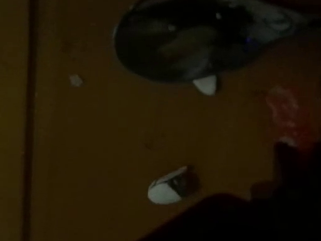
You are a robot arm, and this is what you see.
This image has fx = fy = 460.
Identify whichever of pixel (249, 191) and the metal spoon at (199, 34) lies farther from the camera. Pixel (249, 191) is the more distant one.
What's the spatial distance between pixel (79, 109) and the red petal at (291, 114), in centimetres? Around 8.0 cm.
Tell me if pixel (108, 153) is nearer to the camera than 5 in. no
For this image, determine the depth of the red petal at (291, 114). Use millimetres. Its depth is about 166 mm.
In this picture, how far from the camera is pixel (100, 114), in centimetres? It's roughly 17.9 cm from the lens.
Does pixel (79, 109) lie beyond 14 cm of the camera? yes
